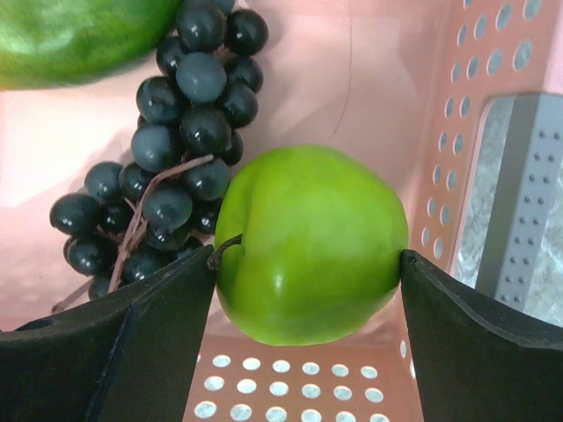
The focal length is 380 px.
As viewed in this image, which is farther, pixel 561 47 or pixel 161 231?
pixel 161 231

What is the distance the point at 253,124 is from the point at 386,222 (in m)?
0.087

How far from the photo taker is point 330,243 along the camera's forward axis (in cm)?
12.4

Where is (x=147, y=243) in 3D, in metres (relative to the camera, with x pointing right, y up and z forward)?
(-0.056, -0.014, 0.166)

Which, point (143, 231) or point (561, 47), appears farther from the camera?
point (143, 231)

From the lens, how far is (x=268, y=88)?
0.601ft

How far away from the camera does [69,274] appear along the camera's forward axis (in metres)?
0.212

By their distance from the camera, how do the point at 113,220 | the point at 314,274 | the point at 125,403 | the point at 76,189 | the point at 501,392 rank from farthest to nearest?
1. the point at 76,189
2. the point at 113,220
3. the point at 314,274
4. the point at 125,403
5. the point at 501,392

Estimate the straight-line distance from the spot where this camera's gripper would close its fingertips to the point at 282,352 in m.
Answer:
0.075

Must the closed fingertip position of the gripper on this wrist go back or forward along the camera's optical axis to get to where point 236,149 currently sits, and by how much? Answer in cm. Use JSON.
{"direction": "forward", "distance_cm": 2.3}

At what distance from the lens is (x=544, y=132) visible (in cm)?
10.2

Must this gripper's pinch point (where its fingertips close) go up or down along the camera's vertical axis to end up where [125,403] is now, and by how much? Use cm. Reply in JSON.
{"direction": "down", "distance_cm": 2.4}

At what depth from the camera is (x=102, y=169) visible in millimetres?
169

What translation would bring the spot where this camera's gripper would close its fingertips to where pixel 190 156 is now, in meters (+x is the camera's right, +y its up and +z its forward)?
(-0.047, 0.040, 0.011)

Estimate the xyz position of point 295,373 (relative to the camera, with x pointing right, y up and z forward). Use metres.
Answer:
(0.007, -0.079, 0.186)

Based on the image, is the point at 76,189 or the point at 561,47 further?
the point at 76,189

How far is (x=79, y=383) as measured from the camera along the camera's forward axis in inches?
2.78

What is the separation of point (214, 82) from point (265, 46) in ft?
0.145

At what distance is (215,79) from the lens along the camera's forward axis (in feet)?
0.491

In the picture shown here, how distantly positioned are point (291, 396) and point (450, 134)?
13.5 cm

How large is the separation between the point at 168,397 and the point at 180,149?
0.302ft

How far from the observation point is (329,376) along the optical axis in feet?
0.606

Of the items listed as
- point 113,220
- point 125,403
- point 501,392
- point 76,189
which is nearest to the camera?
point 501,392

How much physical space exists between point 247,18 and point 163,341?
12.6 centimetres

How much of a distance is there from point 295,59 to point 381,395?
0.162 metres

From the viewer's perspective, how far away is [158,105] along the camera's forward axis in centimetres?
15.4

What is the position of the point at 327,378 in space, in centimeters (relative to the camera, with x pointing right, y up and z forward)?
(2.3, -8.1, 18.4)
